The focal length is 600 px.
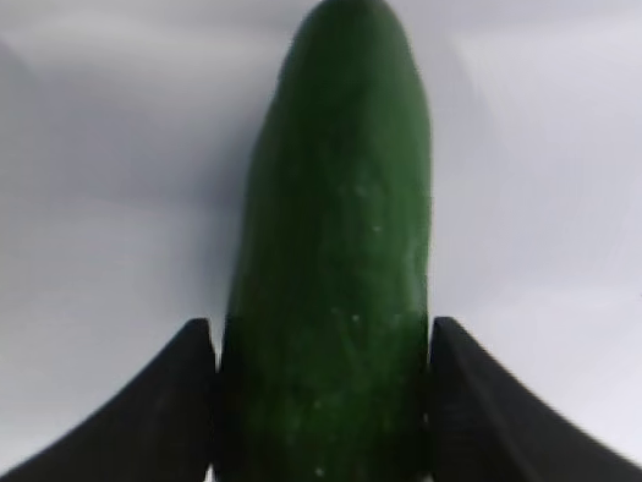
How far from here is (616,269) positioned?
0.507ft

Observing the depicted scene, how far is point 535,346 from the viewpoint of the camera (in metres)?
0.154

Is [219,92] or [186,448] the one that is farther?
[219,92]

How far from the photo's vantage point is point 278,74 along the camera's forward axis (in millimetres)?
143

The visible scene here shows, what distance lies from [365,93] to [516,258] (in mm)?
70

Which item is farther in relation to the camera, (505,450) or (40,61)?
(40,61)

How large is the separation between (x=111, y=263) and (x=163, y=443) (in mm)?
69

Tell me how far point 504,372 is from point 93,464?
6.0 centimetres

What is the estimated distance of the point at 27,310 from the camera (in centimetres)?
14.1

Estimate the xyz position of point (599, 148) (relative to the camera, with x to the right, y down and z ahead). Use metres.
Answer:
(0.070, -0.023, 0.152)

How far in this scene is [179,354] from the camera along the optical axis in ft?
0.329

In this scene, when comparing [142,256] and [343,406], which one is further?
[142,256]

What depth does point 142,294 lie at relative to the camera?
0.143 m

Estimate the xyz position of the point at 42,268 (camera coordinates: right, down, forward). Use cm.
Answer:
(-6.5, 0.6, 14.1)

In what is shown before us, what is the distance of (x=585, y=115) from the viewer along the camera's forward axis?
151 mm

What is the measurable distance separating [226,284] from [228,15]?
0.208 feet

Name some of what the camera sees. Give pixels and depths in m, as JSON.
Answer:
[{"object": "cucumber", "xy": [334, 280], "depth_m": 0.099}]

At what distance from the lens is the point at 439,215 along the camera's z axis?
148 millimetres
